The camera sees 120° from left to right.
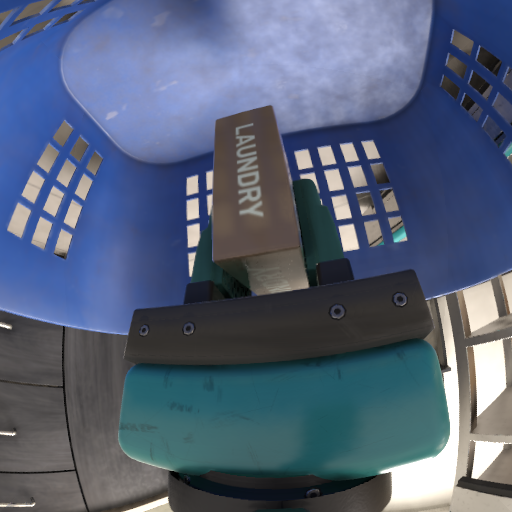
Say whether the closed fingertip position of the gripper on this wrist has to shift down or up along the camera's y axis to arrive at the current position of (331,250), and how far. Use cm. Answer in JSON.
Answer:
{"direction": "down", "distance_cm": 2.0}

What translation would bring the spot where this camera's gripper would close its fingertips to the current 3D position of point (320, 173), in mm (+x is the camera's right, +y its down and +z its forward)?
(80, -90, 182)

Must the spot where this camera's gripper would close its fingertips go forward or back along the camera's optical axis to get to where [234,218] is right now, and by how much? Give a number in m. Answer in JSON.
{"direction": "back", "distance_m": 0.047}

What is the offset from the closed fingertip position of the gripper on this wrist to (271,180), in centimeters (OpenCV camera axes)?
(-0.2, -0.5, -4.6)

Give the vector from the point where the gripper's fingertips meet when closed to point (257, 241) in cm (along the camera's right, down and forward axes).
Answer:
(-0.7, 1.8, -5.2)

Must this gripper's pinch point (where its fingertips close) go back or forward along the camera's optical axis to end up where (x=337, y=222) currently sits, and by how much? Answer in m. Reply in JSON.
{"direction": "forward", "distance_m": 0.163}

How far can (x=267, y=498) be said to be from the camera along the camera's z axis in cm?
3.3

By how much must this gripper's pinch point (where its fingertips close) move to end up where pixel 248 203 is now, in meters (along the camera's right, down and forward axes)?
(-0.010, 0.004, -0.047)

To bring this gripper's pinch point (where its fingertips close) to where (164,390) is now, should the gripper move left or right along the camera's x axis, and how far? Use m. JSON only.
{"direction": "left", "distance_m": 0.033}

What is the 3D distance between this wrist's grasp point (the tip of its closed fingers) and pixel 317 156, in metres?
0.236

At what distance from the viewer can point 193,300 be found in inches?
3.24

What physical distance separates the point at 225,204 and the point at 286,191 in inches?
0.87

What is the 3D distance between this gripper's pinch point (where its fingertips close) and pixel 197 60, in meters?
0.231

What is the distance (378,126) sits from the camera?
306 millimetres

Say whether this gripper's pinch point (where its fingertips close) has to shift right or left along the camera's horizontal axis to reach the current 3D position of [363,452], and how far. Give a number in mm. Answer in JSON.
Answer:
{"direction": "right", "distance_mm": 16}

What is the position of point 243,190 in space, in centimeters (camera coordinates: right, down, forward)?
(-0.4, -2.3, 8.5)

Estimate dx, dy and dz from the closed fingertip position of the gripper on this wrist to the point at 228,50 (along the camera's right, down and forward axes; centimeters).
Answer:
(-3.8, -20.9, 7.6)

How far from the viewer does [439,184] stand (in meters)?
0.256

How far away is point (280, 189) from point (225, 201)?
0.066 ft

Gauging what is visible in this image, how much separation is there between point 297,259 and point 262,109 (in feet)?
0.238
